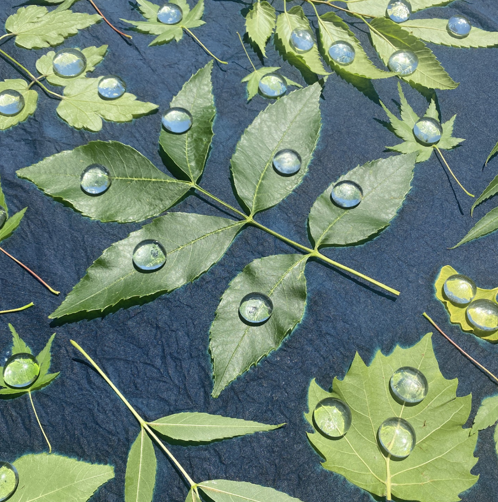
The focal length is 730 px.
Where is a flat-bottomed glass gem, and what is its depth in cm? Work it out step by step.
Pixel: (396, 437)
Endpoints: (387, 419), (407, 456)
Size in the image = sqrt((407 - 387)^2 + (456 - 419)^2) = 42 px
Actual size: about 2.0 cm
Depth = focal length * actual size / size in the image = 730 * 2.0 / 42 = 34.8 cm
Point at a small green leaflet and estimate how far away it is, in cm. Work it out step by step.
Pixel: (265, 335)
Endpoints: (212, 394), (296, 254)
Size in the image = sqrt((296 - 212)^2 + (394 - 254)^2) = 163 px
Actual size: about 8.2 cm
Depth = focal length * actual size / size in the image = 730 * 8.2 / 163 = 36.7 cm
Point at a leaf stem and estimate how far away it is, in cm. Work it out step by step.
Pixel: (135, 414)
Endpoints: (73, 340), (195, 485)
Size in the image = sqrt((195 - 73)^2 + (485 - 340)^2) = 189 px
Actual size: about 9.3 cm
Depth = focal length * actual size / size in the image = 730 * 9.3 / 189 = 35.9 cm
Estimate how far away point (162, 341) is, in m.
0.38
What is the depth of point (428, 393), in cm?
36.6
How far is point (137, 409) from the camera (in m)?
0.37
